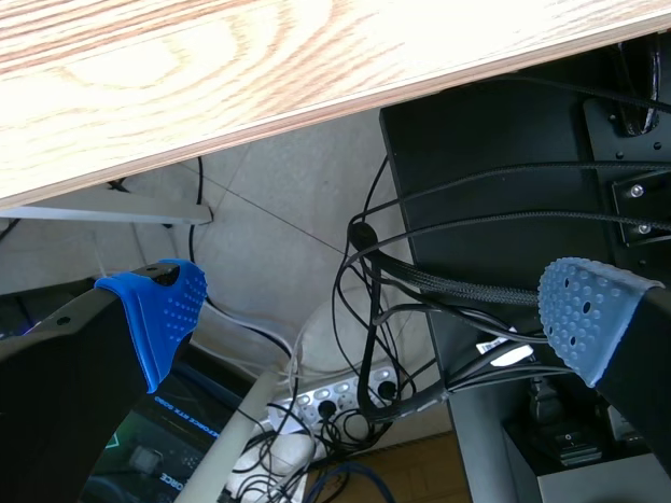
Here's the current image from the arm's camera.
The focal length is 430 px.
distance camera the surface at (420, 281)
Approximately 36.1 cm.
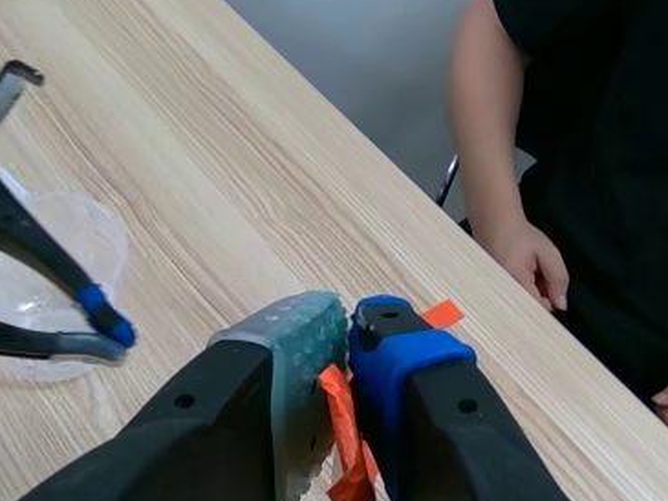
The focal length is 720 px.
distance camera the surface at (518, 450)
Approximately 7.7 cm.
